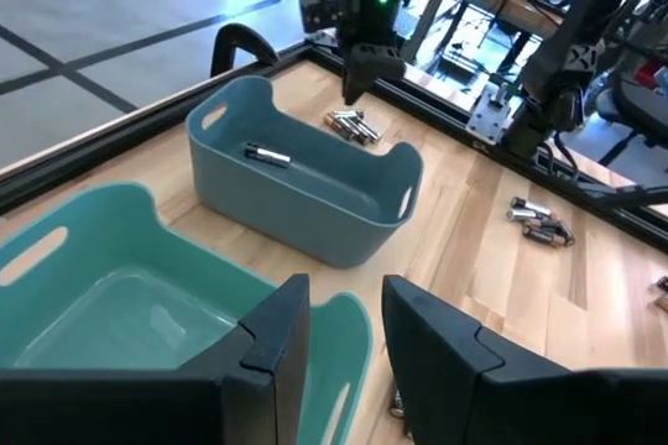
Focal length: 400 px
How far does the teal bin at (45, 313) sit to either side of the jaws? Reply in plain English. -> 18.5 cm to the left, more or less.
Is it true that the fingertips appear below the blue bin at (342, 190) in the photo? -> Yes.
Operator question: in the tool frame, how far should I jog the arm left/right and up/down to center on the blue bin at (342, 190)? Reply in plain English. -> Shift 2.2 cm to the right and 6.0 cm down.
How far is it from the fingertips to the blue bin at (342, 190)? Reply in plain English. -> It measures 34.3 cm.
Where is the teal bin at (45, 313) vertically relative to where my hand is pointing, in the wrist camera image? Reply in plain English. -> Go 8.7 cm down.
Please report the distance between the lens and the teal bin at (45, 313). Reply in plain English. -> Around 25.9 cm.
